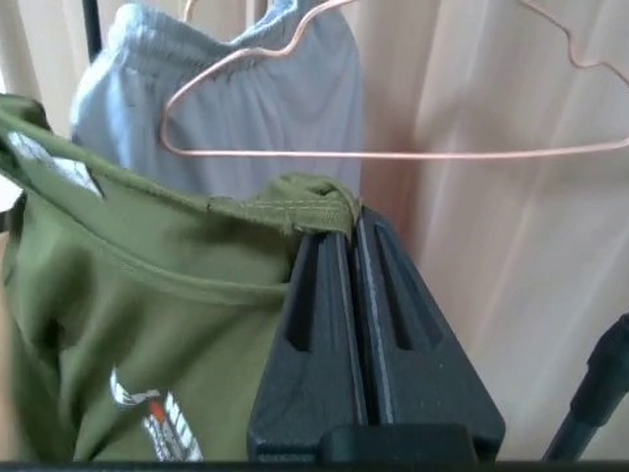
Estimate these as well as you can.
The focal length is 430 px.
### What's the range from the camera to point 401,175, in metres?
roughly 0.600 metres

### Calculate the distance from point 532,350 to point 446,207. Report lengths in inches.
roughly 9.4 inches

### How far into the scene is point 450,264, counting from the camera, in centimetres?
roughly 61.0 centimetres

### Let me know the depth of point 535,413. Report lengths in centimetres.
roughly 62.6 centimetres

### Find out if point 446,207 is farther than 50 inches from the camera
no

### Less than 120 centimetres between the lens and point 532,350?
yes

